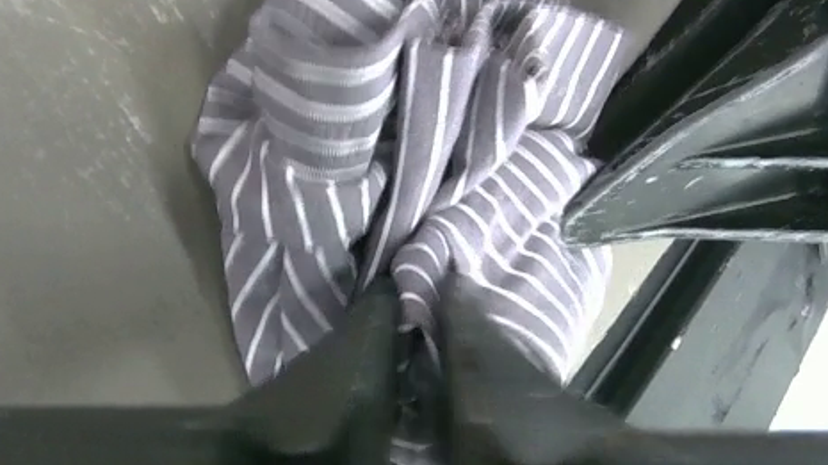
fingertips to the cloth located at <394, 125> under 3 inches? yep
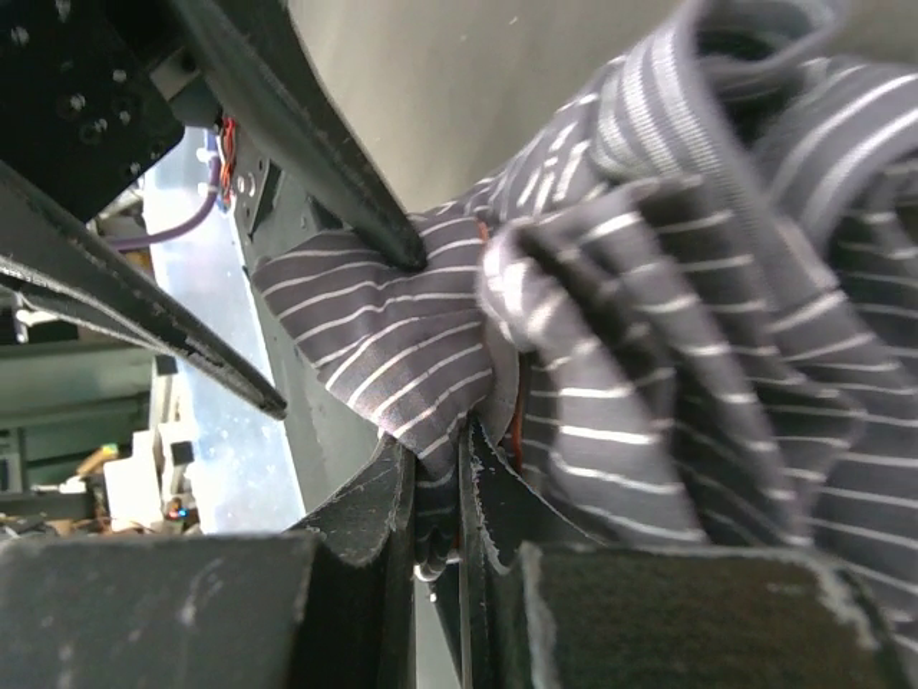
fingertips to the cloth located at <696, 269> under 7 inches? yep
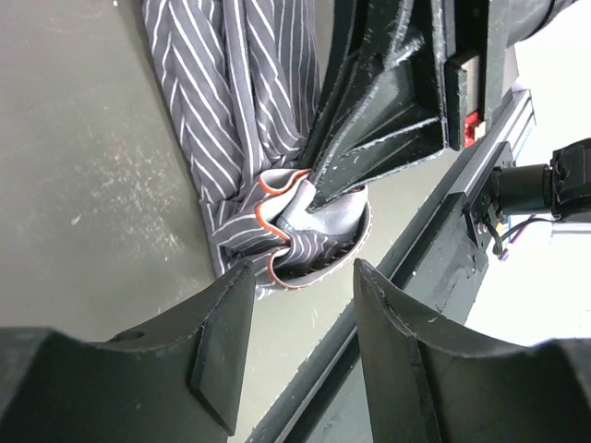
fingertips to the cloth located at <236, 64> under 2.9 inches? nope
